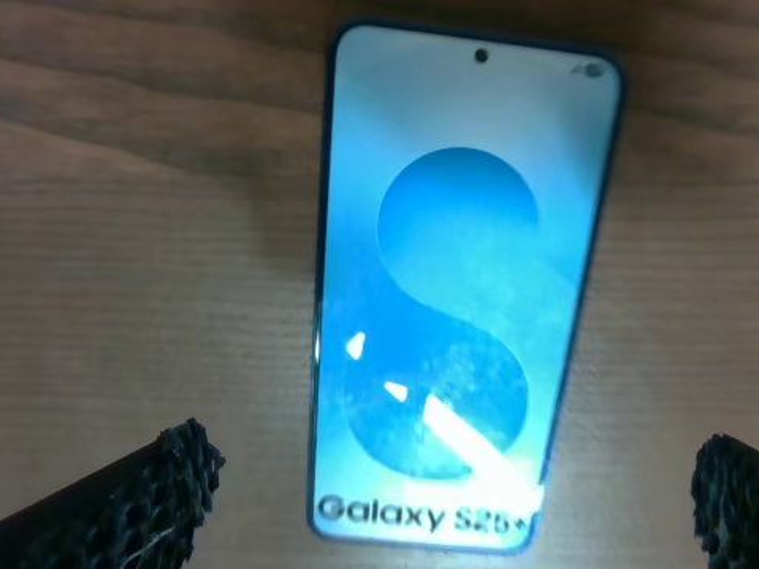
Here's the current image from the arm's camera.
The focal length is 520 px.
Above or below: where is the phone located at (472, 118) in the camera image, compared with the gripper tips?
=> above
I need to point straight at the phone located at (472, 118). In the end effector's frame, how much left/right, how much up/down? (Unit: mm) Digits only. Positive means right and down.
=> 6, -53
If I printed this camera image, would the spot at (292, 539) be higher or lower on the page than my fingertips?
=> lower
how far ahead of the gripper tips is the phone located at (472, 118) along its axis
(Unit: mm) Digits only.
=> 64
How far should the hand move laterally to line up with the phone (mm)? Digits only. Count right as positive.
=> 6
